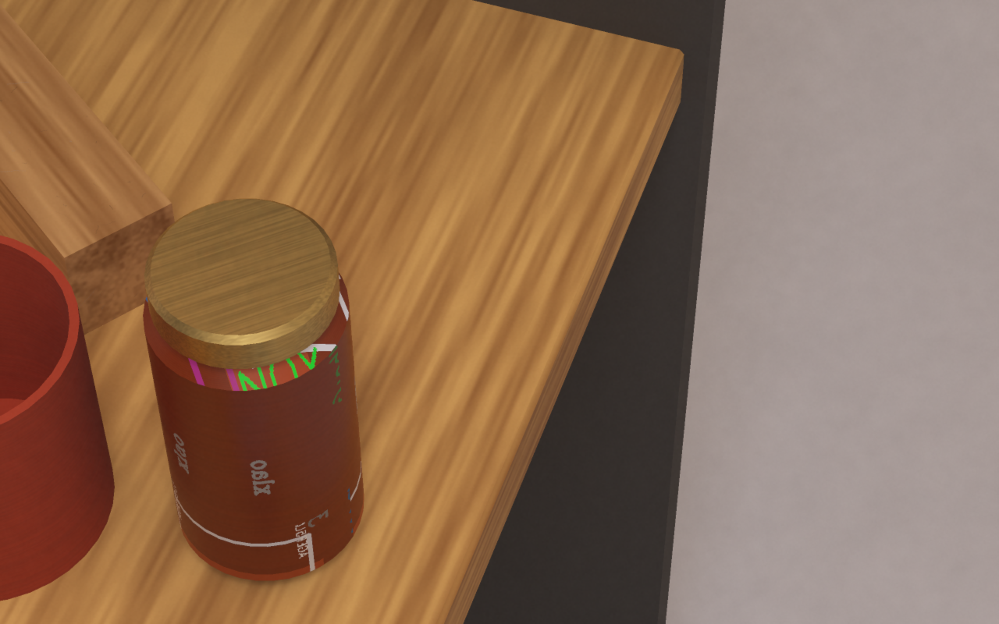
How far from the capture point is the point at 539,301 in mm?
858

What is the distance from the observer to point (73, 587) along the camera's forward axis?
2.566 feet

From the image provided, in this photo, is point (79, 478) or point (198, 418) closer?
point (198, 418)

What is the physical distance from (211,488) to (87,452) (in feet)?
0.158

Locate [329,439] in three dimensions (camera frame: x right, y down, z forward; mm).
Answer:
(-52, 39, 737)

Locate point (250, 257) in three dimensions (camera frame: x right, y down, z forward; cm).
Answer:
(-7.3, -1.6, 70.6)

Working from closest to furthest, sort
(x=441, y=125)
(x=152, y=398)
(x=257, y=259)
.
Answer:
(x=257, y=259)
(x=152, y=398)
(x=441, y=125)

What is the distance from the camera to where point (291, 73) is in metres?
0.931

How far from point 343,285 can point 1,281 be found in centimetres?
12.4

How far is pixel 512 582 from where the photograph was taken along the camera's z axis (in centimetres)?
126.9

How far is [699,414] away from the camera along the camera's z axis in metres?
1.673

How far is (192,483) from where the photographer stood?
748 millimetres

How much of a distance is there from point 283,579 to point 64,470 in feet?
0.259

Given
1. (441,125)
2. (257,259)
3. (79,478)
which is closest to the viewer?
(257,259)

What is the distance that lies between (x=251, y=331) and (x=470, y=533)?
0.141 m

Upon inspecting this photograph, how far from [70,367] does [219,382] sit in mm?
59

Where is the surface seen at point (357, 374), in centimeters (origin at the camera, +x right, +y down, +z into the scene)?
(-4.9, 2.2, 83.8)

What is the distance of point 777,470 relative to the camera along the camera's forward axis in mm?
1643

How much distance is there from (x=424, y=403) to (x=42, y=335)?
0.132 m

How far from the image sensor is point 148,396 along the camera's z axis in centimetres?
83.2

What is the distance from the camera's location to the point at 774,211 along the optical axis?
5.882 feet

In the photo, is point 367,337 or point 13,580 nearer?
point 13,580
